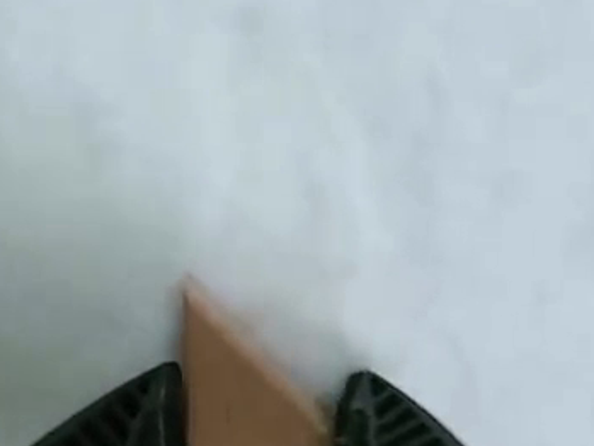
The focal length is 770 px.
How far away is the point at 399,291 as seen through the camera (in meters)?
0.113

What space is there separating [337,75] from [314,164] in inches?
0.48

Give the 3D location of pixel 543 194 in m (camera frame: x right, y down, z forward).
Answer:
(0.034, -0.004, 0.109)

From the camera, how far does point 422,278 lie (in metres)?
0.113

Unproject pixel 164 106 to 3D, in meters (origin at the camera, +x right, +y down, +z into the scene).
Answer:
(-0.018, -0.016, 0.104)

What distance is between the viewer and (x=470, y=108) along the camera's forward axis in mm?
106

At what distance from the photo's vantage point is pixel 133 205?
10.8cm

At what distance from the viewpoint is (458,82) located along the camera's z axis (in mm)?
104

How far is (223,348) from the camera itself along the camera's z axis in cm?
11.3

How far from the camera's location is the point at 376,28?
4.02 inches

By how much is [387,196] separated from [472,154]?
12 millimetres

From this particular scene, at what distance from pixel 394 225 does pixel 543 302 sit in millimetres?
25

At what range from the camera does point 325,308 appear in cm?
11.4

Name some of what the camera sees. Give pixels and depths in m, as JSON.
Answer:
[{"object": "tan triangle", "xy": [237, 423], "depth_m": 0.117}]
